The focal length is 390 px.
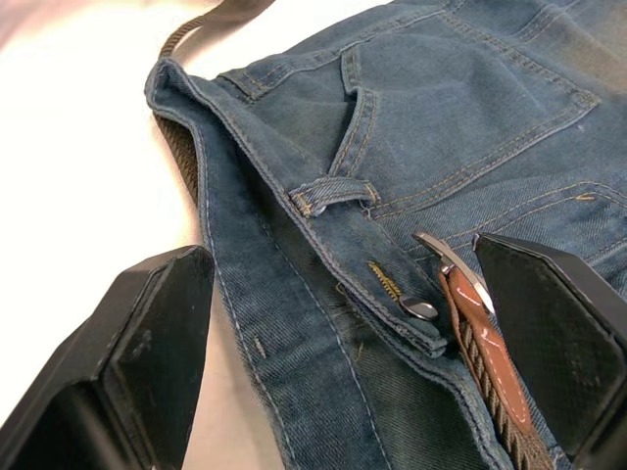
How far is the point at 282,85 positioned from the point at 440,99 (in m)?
0.090

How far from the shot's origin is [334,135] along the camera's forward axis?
0.198 metres

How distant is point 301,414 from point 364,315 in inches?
1.55

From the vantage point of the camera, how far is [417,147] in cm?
19.6

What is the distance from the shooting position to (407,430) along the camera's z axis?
12.3cm

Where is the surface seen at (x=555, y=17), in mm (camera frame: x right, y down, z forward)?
(168, -145, 259)

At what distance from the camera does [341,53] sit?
23.6 cm

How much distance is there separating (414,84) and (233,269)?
0.157 metres

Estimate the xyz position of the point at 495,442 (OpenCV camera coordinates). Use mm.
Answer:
(51, 60, 105)

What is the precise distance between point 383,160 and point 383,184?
0.56 inches

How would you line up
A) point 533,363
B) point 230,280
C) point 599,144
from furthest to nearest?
point 599,144
point 230,280
point 533,363

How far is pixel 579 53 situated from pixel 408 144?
0.504ft

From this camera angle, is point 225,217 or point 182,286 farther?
point 225,217

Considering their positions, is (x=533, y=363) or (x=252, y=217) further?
(x=252, y=217)

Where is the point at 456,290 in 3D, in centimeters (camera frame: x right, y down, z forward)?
(4.9, 2.1, 13.0)

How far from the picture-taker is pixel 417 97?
21.5cm

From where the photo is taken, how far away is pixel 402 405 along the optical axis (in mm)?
127

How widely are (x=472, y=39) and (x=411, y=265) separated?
18.2cm

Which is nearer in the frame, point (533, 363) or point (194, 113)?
point (533, 363)

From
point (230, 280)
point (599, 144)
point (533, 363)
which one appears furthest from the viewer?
point (599, 144)

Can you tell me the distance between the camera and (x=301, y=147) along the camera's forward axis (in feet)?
0.618

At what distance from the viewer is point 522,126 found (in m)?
0.211

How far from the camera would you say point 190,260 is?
0.283 ft
